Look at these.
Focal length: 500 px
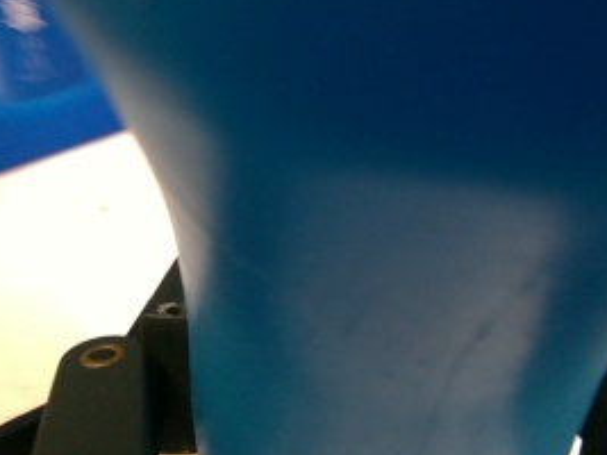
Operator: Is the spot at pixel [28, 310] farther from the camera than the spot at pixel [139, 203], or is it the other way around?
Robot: The spot at pixel [139, 203]
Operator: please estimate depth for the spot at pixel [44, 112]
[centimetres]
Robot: About 33.9 cm
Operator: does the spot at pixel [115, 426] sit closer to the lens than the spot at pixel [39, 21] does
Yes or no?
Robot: Yes
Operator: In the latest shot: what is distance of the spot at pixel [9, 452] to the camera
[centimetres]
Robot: About 6.5 cm
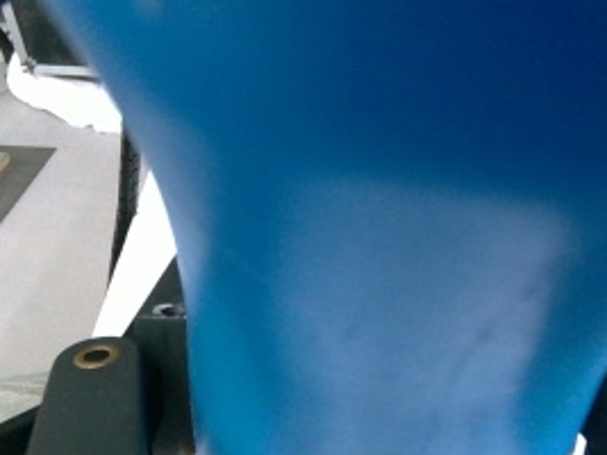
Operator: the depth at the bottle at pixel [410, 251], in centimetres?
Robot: About 5.0 cm
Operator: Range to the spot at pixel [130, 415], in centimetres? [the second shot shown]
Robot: About 6.3 cm
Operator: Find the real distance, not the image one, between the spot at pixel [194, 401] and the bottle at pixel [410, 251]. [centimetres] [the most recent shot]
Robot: About 4.7 cm
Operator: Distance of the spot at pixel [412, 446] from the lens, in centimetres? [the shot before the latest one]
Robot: About 6.5 cm
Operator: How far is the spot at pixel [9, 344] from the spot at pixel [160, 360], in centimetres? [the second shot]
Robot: About 115.3 cm
